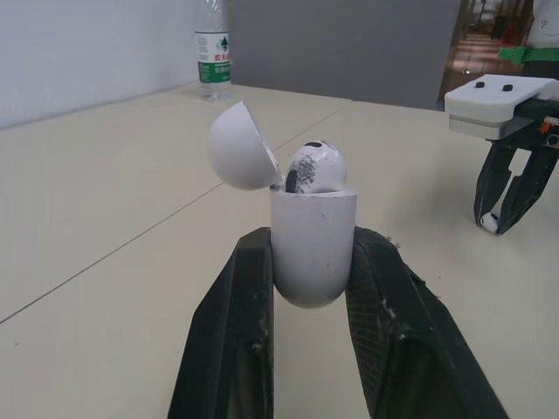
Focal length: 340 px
Operator: What distance is the case from the camera at? If something is missing from the image, reply "can't see it".
Robot: It's roughly 7.5 cm from the lens.
